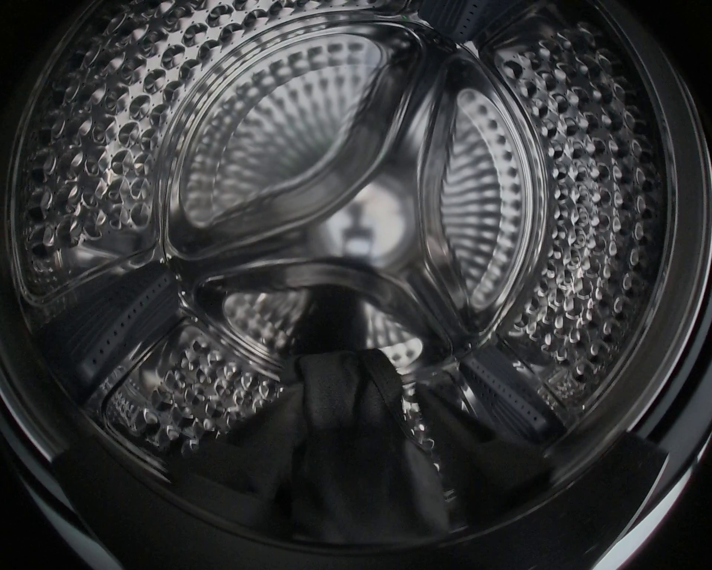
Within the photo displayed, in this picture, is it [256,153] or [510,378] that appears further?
[510,378]

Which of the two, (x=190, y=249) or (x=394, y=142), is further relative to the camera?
(x=190, y=249)

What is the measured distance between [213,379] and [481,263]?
38.2cm

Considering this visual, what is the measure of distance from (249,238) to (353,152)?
136 millimetres

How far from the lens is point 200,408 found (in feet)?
0.505

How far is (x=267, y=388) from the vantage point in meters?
0.234

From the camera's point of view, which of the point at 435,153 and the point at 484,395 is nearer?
the point at 435,153

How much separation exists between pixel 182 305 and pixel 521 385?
430 mm

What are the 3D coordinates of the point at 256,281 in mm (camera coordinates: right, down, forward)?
(-116, -4, 211)

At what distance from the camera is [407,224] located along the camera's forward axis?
7.00 inches

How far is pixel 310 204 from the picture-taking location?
17.1 centimetres

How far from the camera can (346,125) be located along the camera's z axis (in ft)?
0.484

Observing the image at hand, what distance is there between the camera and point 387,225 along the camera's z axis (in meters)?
0.177

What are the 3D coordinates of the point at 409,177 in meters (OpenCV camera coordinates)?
(0.051, -0.100, 0.163)

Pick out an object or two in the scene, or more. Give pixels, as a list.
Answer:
- drum [593,185]
- dark cloth [356,445]

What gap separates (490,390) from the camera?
0.639ft

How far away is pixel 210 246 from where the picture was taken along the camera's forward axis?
7.57 inches

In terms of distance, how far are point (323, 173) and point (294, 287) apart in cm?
12.4
